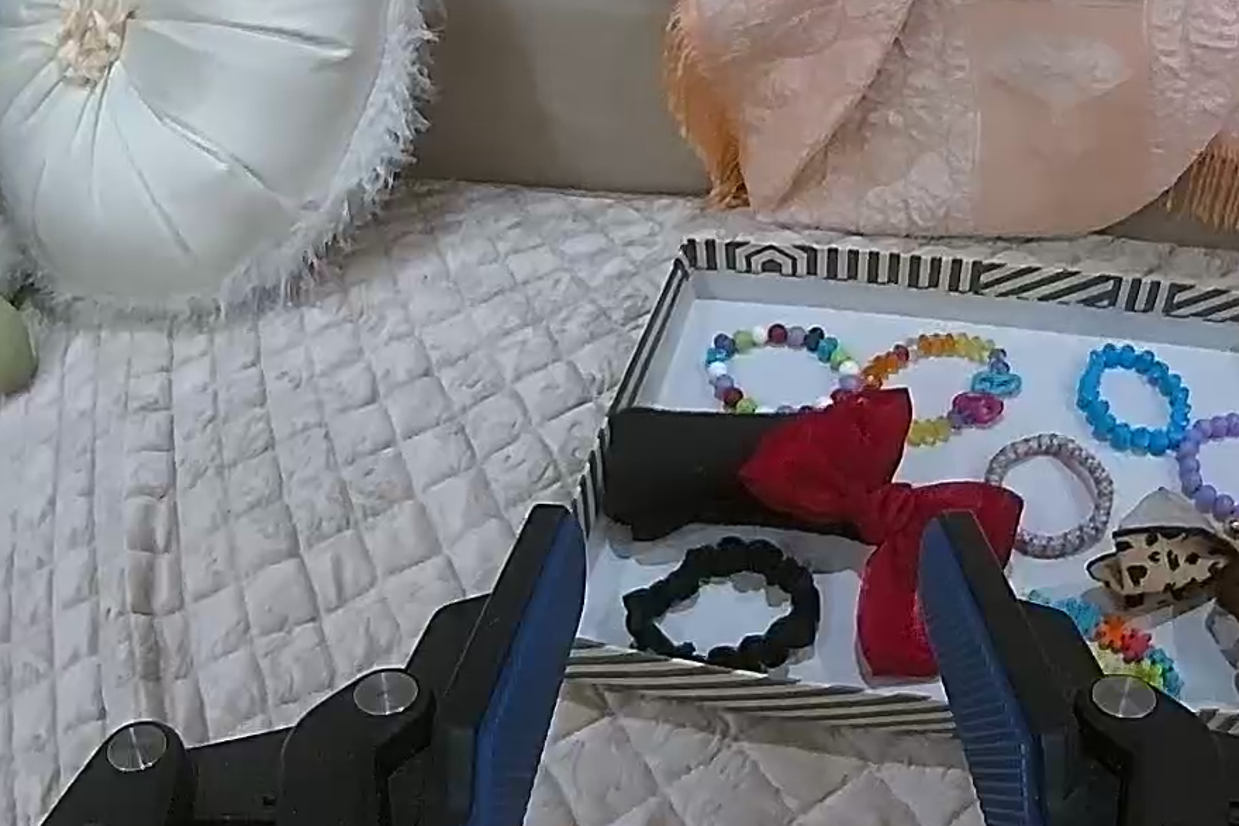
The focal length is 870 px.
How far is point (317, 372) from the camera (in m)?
0.433
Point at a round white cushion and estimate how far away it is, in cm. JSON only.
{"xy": [207, 6], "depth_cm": 40.3}
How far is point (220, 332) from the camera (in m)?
0.459
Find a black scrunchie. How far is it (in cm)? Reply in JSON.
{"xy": [724, 559], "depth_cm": 32.2}
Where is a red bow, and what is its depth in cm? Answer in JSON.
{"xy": [825, 470], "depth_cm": 31.5}
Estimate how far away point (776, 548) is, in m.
0.336
